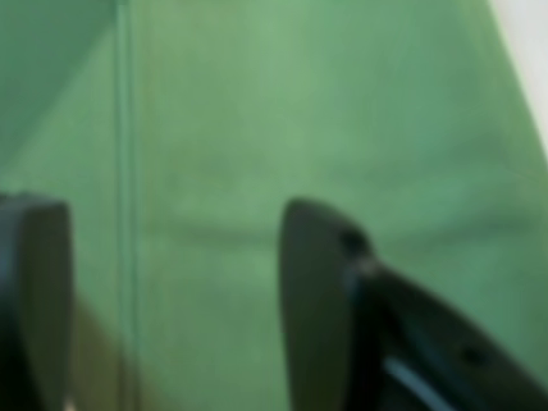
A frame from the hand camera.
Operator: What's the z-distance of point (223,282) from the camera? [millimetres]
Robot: 250 millimetres.
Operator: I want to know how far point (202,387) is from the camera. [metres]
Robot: 0.227 metres.
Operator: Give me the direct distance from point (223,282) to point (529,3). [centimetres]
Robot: 21.9 centimetres.
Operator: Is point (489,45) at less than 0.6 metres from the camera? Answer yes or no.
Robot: Yes.
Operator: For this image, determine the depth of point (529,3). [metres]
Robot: 0.370 metres.
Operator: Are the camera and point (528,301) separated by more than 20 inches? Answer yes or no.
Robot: No.
